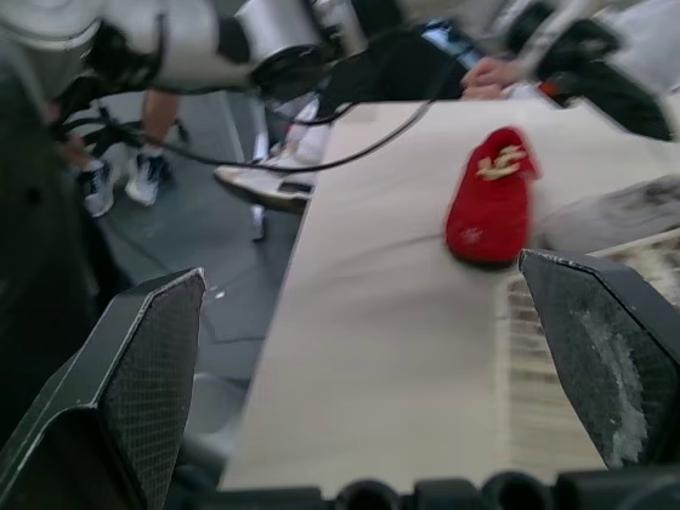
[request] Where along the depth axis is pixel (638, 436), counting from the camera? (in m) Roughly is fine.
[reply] 0.07 m
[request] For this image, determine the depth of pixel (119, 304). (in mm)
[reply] 75 mm
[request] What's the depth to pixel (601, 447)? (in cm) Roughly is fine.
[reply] 8 cm
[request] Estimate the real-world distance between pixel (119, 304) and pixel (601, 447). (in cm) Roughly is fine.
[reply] 8 cm
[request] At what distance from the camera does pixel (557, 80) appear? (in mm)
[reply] 327 mm
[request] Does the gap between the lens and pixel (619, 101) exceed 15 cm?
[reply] Yes
